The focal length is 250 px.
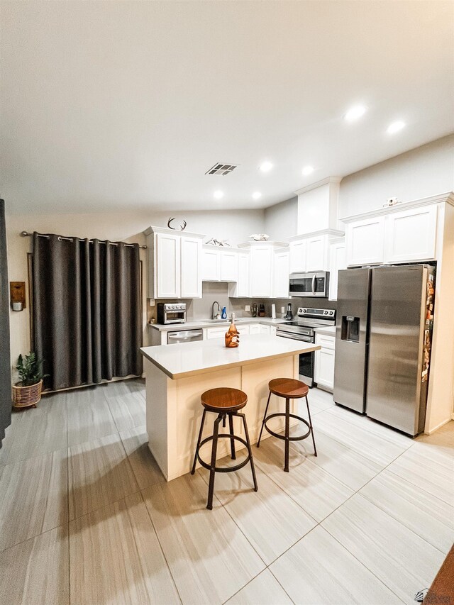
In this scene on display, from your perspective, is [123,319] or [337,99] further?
[123,319]

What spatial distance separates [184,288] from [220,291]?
1.06 metres

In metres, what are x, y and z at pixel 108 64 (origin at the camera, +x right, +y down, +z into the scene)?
(-0.65, -1.31, 1.37)

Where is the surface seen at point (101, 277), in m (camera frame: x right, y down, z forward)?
(-1.91, -0.38, 3.81)

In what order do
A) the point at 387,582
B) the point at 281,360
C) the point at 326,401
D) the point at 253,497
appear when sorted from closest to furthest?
the point at 387,582
the point at 253,497
the point at 281,360
the point at 326,401

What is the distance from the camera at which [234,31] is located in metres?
1.34

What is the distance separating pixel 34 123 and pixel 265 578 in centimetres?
302

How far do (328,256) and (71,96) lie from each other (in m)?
3.52

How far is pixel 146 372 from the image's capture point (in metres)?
2.30

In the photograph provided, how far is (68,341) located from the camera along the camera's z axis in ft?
11.7

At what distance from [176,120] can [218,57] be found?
1.91ft

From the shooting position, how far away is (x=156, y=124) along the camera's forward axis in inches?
76.7

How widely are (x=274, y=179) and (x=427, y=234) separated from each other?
6.84 ft

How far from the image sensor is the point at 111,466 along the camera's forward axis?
6.89 feet

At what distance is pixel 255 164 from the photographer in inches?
119

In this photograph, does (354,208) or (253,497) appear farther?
(354,208)

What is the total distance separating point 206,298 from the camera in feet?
16.3

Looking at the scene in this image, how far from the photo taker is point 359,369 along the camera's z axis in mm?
2953

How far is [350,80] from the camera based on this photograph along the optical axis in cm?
183

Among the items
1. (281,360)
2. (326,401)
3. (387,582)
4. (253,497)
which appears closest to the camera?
(387,582)

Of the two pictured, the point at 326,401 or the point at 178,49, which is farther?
the point at 326,401

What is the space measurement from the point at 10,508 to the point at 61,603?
2.81ft

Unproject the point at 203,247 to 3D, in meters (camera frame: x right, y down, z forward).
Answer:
(-0.43, -1.03, 4.62)
